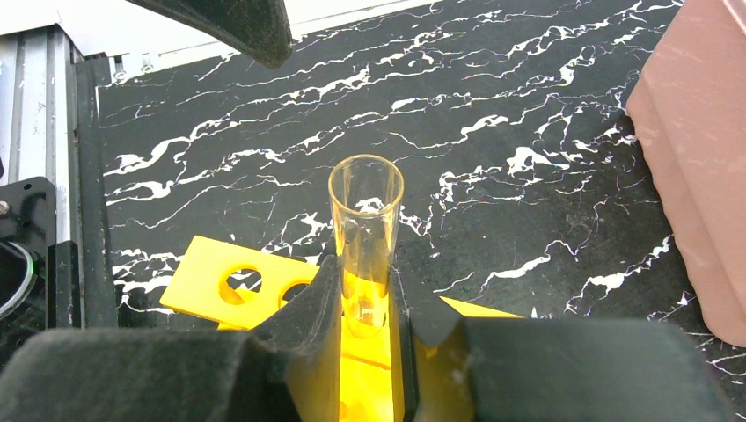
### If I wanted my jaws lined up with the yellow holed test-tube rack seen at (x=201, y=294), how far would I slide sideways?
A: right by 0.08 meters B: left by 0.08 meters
B: left by 0.08 meters

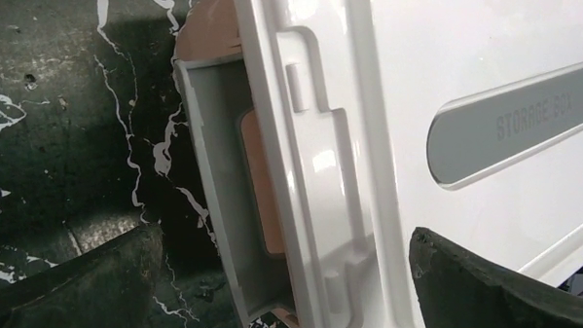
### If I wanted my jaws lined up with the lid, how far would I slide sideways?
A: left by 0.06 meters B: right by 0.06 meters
B: right by 0.06 meters

